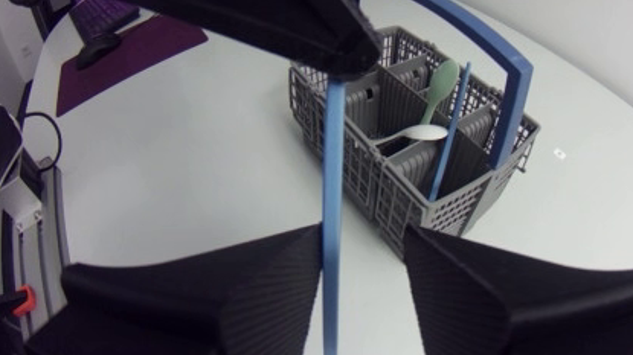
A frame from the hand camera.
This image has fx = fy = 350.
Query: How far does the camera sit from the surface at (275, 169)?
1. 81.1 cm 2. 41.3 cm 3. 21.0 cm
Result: 2.
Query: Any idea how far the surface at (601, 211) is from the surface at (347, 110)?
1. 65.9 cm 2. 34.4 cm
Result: 2.
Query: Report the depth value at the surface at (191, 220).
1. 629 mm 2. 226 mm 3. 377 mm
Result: 3.
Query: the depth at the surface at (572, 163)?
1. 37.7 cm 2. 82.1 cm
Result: 1.
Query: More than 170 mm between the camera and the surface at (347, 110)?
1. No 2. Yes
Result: 2.
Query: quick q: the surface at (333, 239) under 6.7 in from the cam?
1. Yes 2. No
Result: 1.
